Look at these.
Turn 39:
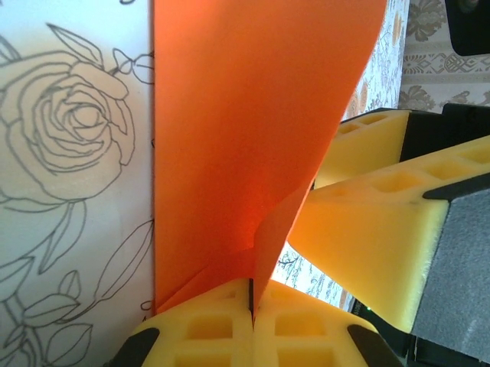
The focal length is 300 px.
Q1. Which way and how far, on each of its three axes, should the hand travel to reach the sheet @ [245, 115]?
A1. 0.2 centimetres left, then 5.3 centimetres up, then 1.1 centimetres forward.

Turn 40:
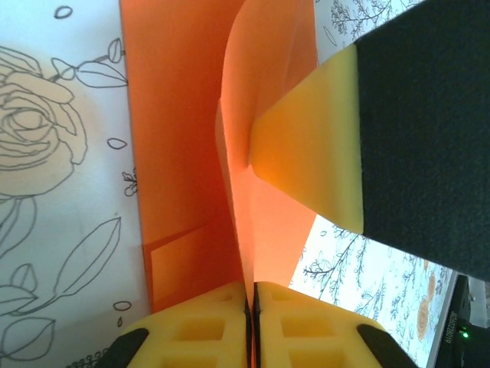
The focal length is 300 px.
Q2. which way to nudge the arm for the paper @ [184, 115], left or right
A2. Left.

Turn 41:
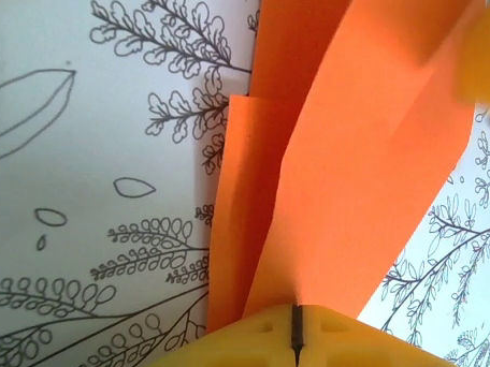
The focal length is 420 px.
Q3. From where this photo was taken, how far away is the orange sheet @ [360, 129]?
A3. 9.7 centimetres.

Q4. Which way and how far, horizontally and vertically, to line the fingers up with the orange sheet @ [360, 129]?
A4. 1.5 centimetres right, then 3.8 centimetres up.

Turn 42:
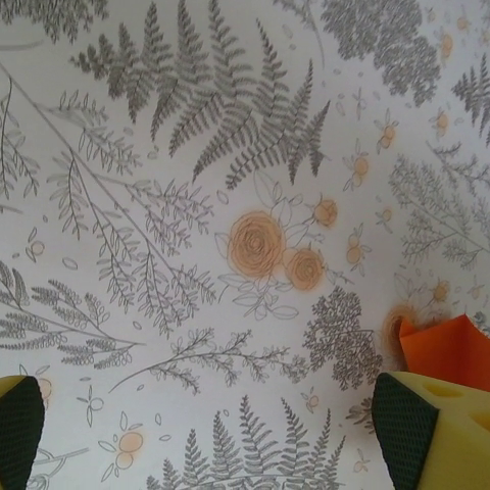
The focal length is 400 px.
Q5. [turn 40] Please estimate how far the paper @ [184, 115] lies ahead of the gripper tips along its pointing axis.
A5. 1.7 centimetres.

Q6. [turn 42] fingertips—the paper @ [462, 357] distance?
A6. 30.1 centimetres.

